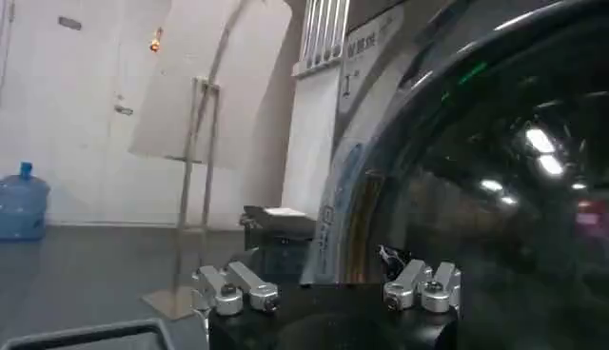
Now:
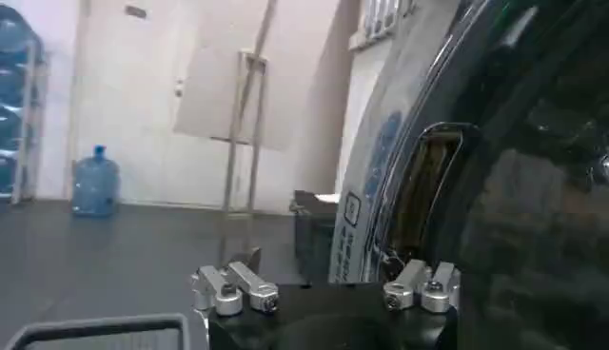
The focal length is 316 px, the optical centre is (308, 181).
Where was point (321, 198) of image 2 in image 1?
[270, 211]
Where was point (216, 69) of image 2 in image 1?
[172, 94]
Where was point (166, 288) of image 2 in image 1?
[120, 307]
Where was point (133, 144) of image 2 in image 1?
[67, 161]
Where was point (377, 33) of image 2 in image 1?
[316, 65]
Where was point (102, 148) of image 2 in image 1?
[30, 166]
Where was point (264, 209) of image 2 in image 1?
[212, 225]
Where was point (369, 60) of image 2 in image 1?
[310, 87]
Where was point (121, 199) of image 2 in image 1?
[52, 220]
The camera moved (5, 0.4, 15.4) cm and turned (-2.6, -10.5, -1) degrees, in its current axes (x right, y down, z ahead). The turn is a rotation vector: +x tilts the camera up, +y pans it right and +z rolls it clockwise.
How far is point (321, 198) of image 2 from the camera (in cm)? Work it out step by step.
Match in image 1: (270, 211)
Lens distortion: small
Without the rotation = (270, 211) rotated by (2.6, 10.5, 1) degrees = (328, 196)
Parallax in x = 328 - 321 = 7 px, too small to triangulate
Depth by eye: about 177.6 cm
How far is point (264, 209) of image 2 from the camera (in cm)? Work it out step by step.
Match in image 1: (212, 225)
Lens distortion: small
Without the rotation = (212, 225) rotated by (2.6, 10.5, 1) degrees = (272, 208)
Parallax in x = 272 - 264 = 8 px, too small to triangulate
Depth by eye: about 345.0 cm
